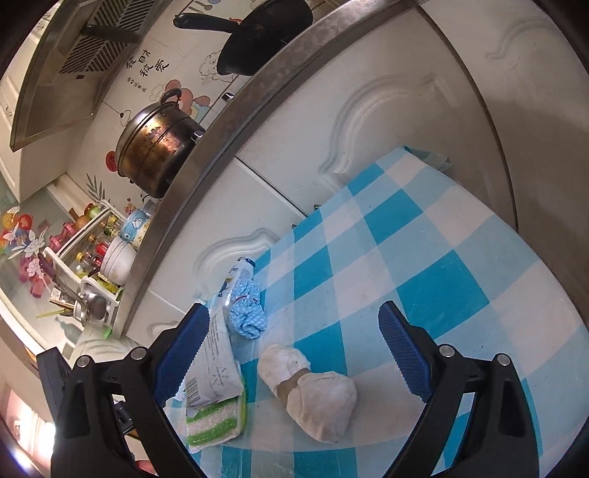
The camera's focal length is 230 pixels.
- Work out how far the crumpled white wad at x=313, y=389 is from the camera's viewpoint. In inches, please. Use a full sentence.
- The crumpled white wad at x=313, y=389 lies at roughly 4.8 inches from the camera.
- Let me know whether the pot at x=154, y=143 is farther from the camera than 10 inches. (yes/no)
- yes
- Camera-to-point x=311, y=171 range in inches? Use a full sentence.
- Point x=311, y=171 is at a depth of 13.3 inches.
